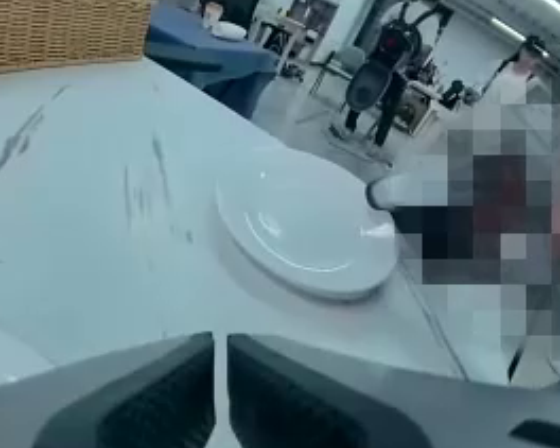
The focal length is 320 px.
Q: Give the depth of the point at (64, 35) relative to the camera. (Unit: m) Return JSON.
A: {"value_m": 0.259}
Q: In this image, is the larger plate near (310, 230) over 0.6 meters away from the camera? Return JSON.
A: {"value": false}
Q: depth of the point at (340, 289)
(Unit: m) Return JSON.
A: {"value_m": 0.228}
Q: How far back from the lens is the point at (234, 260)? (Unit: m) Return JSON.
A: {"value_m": 0.213}
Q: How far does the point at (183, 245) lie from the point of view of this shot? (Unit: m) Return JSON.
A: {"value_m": 0.201}
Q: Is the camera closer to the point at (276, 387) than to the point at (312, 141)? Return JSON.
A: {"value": true}
